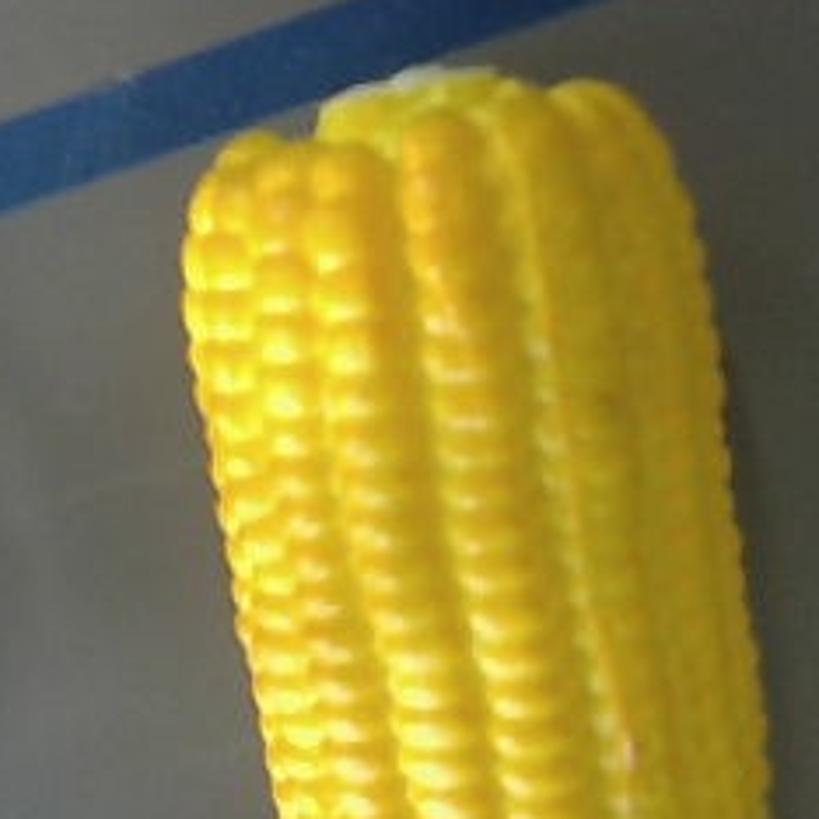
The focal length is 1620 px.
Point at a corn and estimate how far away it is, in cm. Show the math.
Pixel: (446, 292)
Opposite edges: (258, 691), (747, 624)
Size in pixels = sqrt((747 - 258)^2 + (691 - 624)^2) = 494 px
Real size: about 5.0 cm
Distance = focal length * real size / size in pixels = 1620 * 5.0 / 494 = 16.4 cm
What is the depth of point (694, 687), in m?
0.16
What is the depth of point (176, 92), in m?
0.19
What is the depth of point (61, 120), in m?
0.19
